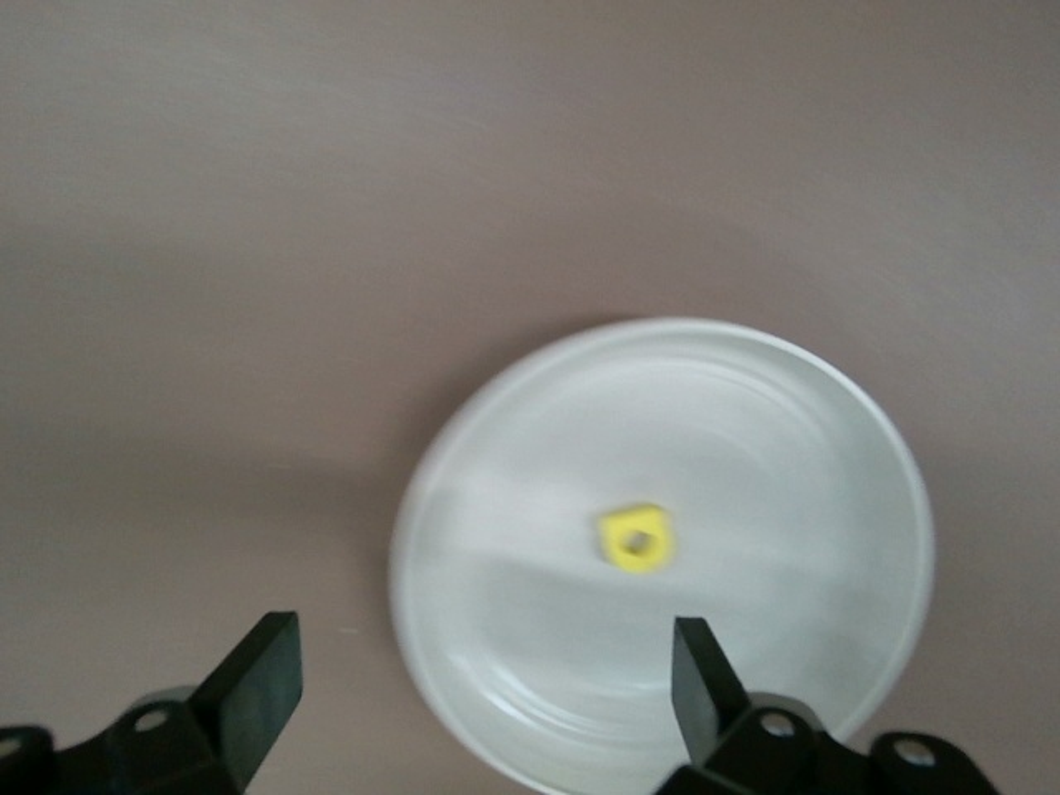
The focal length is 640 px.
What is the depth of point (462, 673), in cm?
25.4
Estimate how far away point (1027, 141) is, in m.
0.23
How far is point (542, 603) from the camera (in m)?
0.26
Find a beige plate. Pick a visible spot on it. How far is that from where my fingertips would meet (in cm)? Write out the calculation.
Where the fingertips would meet: at (492, 633), depth ≈ 16.4 cm
Beige plate: at (795, 431), depth ≈ 24.1 cm
Ahead = object depth - fingertip depth = 24.1 - 16.4 = 7.7 cm
Right of the fingertips ≈ 10.9 cm
Down from the fingertips ≈ -4.8 cm
Total distance = √(ahead² + right² + down²) = √(7.7² + 10.9² + (-4.8)²) = 14.2 cm
